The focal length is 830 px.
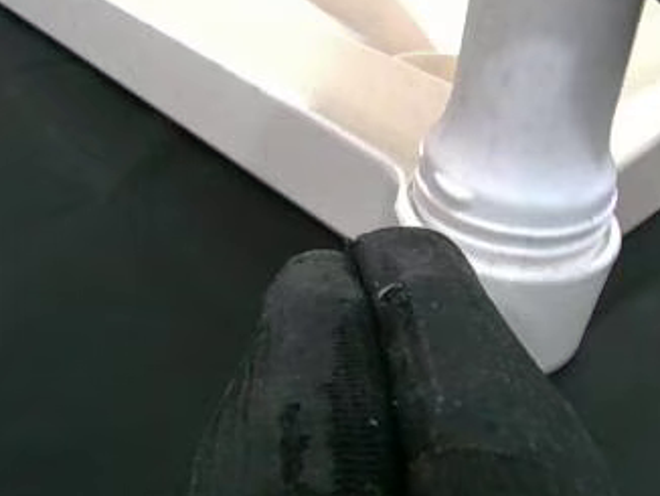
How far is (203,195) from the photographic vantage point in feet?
0.888

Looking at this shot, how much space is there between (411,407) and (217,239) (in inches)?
7.58

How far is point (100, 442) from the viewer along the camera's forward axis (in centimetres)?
19.8

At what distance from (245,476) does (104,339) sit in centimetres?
17.1

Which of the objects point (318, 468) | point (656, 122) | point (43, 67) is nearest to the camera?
point (318, 468)

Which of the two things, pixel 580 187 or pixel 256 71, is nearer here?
pixel 580 187

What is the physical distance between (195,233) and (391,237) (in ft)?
0.562

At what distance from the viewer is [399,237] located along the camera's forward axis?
3.63 inches

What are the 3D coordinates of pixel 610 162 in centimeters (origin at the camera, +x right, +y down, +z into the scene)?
(6.5, -2.0, 19.4)

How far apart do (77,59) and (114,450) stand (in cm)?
20.1

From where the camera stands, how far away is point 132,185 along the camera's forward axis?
275 millimetres

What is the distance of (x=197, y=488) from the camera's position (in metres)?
0.064

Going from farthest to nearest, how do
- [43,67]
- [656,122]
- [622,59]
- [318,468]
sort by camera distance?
[43,67], [656,122], [622,59], [318,468]

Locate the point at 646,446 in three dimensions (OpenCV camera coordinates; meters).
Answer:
(0.078, 0.049, 0.213)

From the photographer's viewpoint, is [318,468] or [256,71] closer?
[318,468]

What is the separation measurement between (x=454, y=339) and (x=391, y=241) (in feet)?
0.071

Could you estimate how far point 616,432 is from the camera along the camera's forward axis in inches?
8.45

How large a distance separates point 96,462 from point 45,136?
0.145 metres

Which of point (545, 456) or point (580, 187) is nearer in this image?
point (545, 456)

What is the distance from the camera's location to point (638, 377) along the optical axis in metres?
0.230

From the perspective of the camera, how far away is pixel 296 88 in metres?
0.250

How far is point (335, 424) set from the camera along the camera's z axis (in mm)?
64

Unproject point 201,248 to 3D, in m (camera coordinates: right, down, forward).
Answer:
(-0.039, 0.000, 0.252)
